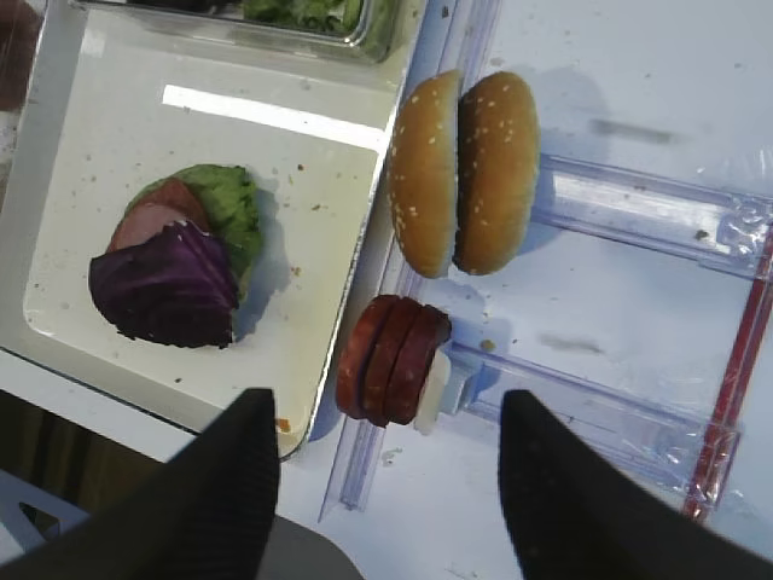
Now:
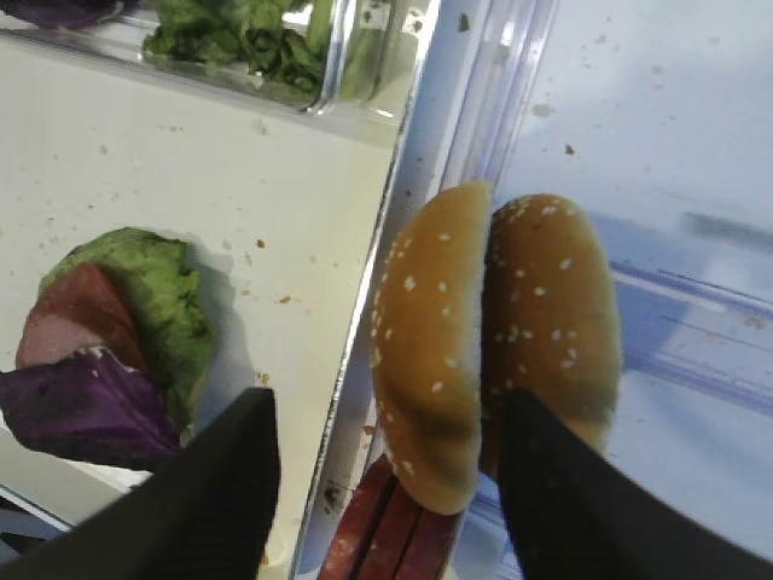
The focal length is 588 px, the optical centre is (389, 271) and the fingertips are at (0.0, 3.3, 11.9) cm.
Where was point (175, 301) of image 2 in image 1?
[237, 202]
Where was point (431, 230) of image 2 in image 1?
[428, 90]
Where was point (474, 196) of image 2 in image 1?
[453, 72]
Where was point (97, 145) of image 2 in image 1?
[183, 107]
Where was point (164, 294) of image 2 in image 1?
[229, 199]
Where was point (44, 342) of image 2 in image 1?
[137, 227]
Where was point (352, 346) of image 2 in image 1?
[369, 213]
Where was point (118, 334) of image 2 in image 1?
[197, 217]
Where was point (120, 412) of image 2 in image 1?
[195, 267]
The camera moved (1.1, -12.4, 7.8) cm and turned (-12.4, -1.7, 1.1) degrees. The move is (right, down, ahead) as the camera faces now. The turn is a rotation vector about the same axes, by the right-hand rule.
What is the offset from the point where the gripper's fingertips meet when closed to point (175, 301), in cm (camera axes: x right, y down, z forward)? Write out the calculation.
Same point in image 1: (237, 202)
Lens distortion: small
With the camera's turn undone = (237, 202) rotated by (12.4, 1.7, -1.1) degrees = (246, 71)
Parallax in y = 71 - 301 = -230 px
Pixels from centre = 71 - 271 = -200 px
Depth = (focal length * move down - pixels from centre * move ahead) / parallax = (588 * (-12.4) - (-200) * 7.8) / (-230) = (-7291.2 - (-1560)) / (-230) = -5731.2 / (-230) = 24.9 cm
Right of the camera = (x - centre x) * depth / focal length = (175 - 389) * 24.9 / 588 = -9.1 cm
Down from the camera = (y - centre y) * depth / focal length = (301 - 271) * 24.9 / 588 = 1.3 cm
From the fingertips = (right, down, depth) - fingertips = (-9.1, 1.3, 24.9) - (0.0, 3.3, 11.9) = (-9.1, -2.0, 13.0) cm
Would the fingertips close on that exact spot? no
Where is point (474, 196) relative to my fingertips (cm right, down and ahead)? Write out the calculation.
Same point in image 1: (453, 72)
Lens distortion: small
With the camera's turn undone = (453, 72) rotated by (12.4, 1.7, -1.1) degrees = (473, -86)
Parallax in y = -86 - 196 = -282 px
Pixels from centre = -86 - 271 = -357 px
Depth = (focal length * move down - pixels from centre * move ahead) / parallax = (588 * (-12.4) - (-357) * 7.8) / (-282) = (-7291.2 - (-2784.6)) / (-282) = -4506.6 / (-282) = 16.0 cm
Right of the camera = (x - centre x) * depth / focal length = (474 - 389) * 16.0 / 588 = 2.3 cm
Down from the camera = (y - centre y) * depth / focal length = (196 - 271) * 16.0 / 588 = -2.0 cm
From the fingertips = (right, down, depth) - fingertips = (2.3, -2.0, 16.0) - (0.0, 3.3, 11.9) = (2.3, -5.3, 4.1) cm
Would the fingertips close on that exact spot? no
